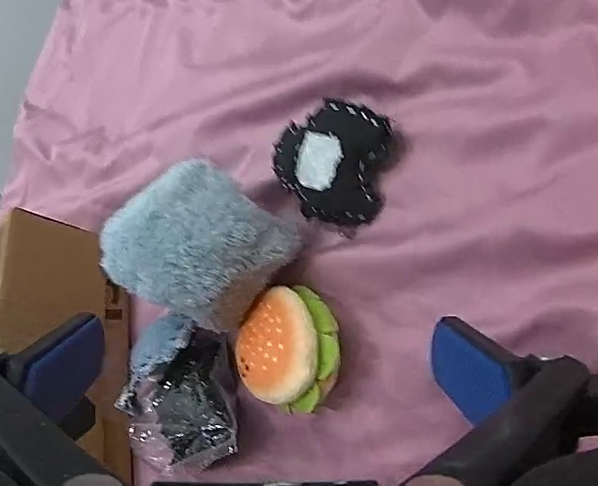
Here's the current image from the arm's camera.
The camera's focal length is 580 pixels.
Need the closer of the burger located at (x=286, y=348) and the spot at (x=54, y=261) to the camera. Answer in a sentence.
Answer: Weighing the burger located at (x=286, y=348) against the spot at (x=54, y=261) for camera distance, the nearer is the burger located at (x=286, y=348).
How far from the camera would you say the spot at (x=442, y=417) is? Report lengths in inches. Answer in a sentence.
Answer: The z-distance from the camera to the spot at (x=442, y=417) is 8.1 inches.
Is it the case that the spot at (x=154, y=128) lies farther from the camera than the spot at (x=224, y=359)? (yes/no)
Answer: Yes
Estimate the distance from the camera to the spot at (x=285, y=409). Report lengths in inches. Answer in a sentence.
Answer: The spot at (x=285, y=409) appears at a camera distance of 9.9 inches.
